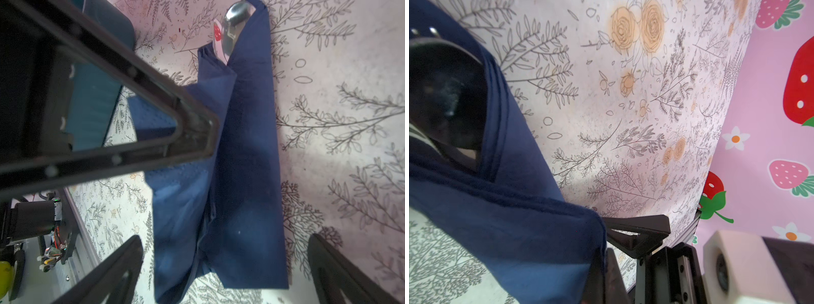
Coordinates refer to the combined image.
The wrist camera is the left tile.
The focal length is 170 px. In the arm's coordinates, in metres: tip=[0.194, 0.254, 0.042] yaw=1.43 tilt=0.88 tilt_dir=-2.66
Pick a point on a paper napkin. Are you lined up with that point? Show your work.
Paper napkin: at (247, 171)
Where the gripper would land, going straight down: (247, 233)
Error right in the picture ≈ 0.003 m
Error up in the picture ≈ 0.040 m
Picture right, in the arm's axes = (cos(yaw), sin(yaw)) = (cos(1.43), sin(1.43)) = (0.140, 0.990)
Picture up, in the arm's axes = (-sin(yaw), cos(yaw)) = (-0.990, 0.140)
Move = error right × picture right + error up × picture up = 0.003 × (0.140, 0.990) + 0.040 × (-0.990, 0.140) = (-0.039, 0.009) m
Goal = tip + move = (0.194, 0.254) + (-0.039, 0.009) = (0.155, 0.263) m
Distance to move = √((-0.039)² + 0.009²) = 0.040 m
Lined up (within 0.02 m)? 0.040 ≥ 0.02, so no
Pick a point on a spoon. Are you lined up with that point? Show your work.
Spoon: at (235, 15)
Where the gripper would land, going straight down: (247, 233)
Error right in the picture ≈ 0.000 m
Error up in the picture ≈ 0.162 m
Picture right, in the arm's axes = (cos(yaw), sin(yaw)) = (cos(1.43), sin(1.43)) = (0.140, 0.990)
Picture up, in the arm's axes = (-sin(yaw), cos(yaw)) = (-0.990, 0.140)
Move = error right × picture right + error up × picture up = 0.000 × (0.140, 0.990) + 0.162 × (-0.990, 0.140) = (-0.160, 0.023) m
Goal = tip + move = (0.194, 0.254) + (-0.160, 0.023) = (0.034, 0.277) m
Distance to move = √((-0.160)² + 0.023²) = 0.162 m
Lined up (within 0.02 m)? 0.162 ≥ 0.02, so no
